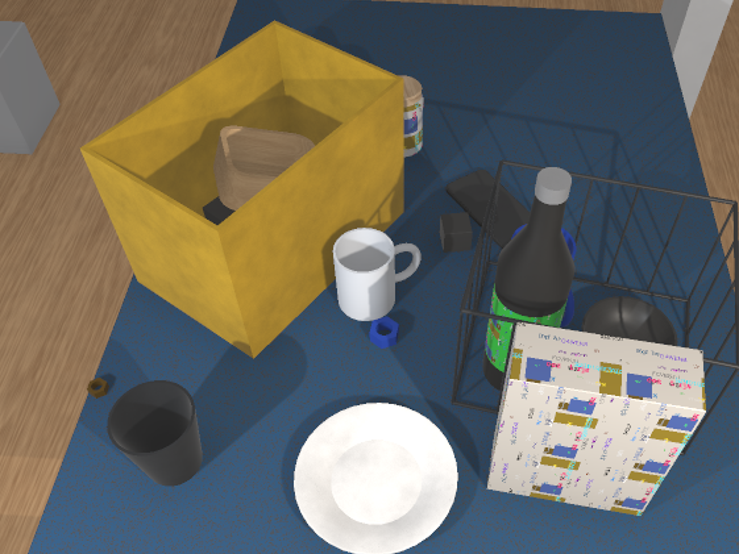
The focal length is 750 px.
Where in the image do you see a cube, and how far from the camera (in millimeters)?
[456, 232], 970 millimeters

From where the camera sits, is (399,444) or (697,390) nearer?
(697,390)

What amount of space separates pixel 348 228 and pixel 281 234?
5.33 inches

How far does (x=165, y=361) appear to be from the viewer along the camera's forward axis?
904 millimetres

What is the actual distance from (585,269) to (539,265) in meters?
0.300

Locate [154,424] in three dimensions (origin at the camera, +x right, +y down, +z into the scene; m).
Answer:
(-0.226, 0.156, 0.811)

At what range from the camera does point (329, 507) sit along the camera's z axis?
30.36 inches

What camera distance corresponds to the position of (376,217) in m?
0.987

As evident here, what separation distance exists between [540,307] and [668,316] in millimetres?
281

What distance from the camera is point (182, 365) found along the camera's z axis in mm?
899

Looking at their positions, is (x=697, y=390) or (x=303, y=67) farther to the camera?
(x=303, y=67)

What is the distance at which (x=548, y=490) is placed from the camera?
75.5 cm

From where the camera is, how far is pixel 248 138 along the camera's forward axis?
933 mm

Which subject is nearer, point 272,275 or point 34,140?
point 272,275

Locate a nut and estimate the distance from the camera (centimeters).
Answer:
(383, 325), 91.4 centimeters

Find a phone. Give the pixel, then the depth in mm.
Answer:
[476,201], 1044 mm

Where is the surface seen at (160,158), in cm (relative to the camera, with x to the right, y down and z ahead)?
(-24.4, -13.9, 90.6)

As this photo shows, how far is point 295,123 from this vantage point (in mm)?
1066

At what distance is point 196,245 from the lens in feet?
2.578

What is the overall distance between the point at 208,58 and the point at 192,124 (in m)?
1.735

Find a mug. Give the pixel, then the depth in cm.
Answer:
(374,286), 88.1 cm
